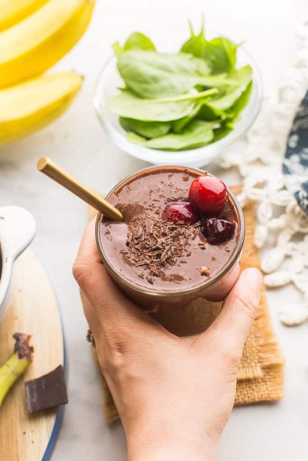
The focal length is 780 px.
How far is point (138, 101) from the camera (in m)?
0.565
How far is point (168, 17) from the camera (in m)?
0.644
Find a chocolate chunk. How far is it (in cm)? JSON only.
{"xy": [46, 390], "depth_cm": 50.6}
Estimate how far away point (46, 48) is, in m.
0.566
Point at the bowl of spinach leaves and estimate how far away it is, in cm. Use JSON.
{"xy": [177, 98], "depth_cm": 55.6}
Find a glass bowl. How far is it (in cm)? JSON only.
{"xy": [166, 155], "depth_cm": 55.3}
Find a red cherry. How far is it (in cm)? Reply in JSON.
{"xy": [208, 194], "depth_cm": 43.7}
